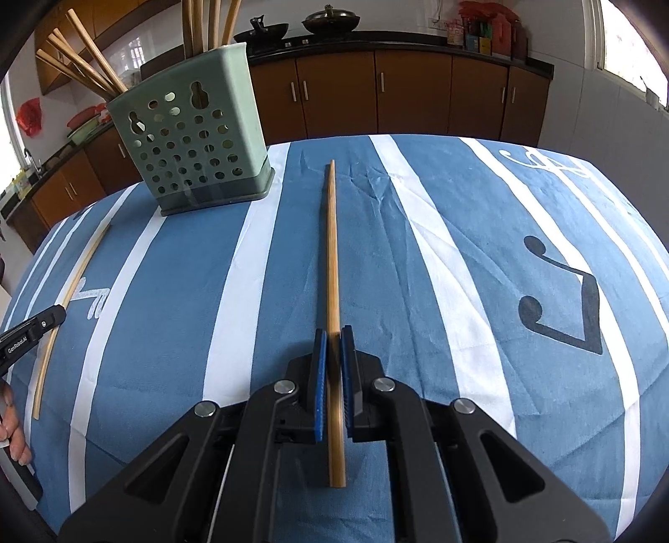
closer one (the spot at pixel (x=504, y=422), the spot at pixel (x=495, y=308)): The spot at pixel (x=504, y=422).
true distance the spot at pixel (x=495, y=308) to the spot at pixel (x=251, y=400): 14 centimetres.
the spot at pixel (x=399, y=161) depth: 25 centimetres.
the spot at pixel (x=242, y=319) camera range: 14 centimetres.
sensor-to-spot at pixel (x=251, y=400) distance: 7 centimetres.
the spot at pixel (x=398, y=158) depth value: 26 centimetres.
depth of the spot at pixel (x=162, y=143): 17 centimetres.
